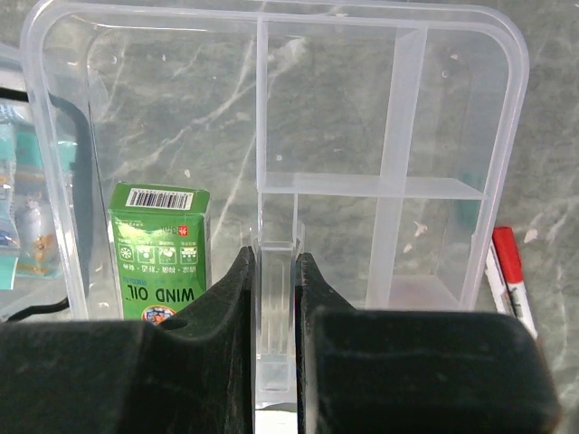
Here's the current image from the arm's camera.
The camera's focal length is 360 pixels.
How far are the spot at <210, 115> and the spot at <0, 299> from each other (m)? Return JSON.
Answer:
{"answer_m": 0.204}
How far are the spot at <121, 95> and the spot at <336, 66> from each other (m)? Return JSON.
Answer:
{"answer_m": 0.143}
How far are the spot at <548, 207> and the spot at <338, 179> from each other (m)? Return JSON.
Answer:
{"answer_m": 0.147}
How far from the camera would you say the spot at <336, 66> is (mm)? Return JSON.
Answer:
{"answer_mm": 226}
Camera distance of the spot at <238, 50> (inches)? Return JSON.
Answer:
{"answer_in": 8.9}
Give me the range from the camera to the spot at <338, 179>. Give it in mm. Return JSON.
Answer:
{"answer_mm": 238}
